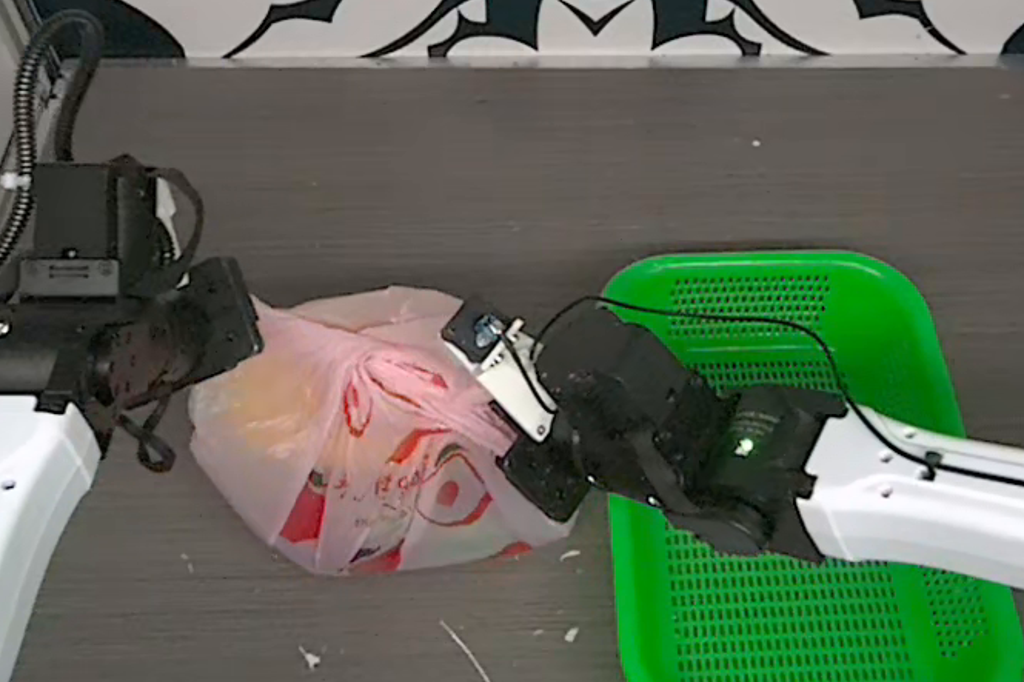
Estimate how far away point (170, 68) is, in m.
1.274
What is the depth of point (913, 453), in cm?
54.9
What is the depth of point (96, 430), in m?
0.534
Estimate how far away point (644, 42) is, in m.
1.280
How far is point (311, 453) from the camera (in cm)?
79.4
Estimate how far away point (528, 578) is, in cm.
89.8
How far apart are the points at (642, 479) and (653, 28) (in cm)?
73.1
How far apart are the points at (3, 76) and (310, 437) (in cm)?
68.2
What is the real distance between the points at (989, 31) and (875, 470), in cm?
85.1
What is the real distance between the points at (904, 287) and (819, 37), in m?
0.410
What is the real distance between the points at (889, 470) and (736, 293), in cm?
43.5
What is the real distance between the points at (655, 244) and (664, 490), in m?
0.501
